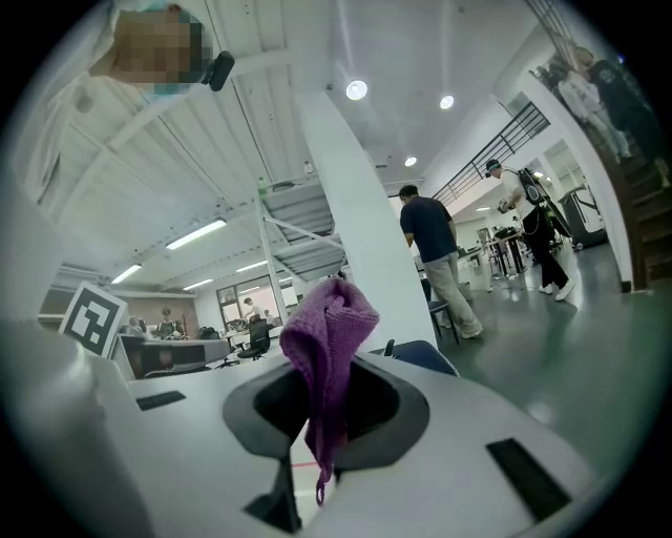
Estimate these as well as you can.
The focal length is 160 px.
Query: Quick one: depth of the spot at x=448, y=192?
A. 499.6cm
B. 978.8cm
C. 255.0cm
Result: A
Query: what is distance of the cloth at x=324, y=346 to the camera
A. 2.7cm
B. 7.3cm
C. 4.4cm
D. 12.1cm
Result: B
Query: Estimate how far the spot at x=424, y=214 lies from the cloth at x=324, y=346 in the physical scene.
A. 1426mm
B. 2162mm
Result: A
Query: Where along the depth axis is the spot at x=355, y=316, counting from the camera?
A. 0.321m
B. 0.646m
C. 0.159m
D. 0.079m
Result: D
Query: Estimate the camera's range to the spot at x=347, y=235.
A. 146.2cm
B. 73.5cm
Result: B
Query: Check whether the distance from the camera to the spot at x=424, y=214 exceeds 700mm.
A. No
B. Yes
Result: B
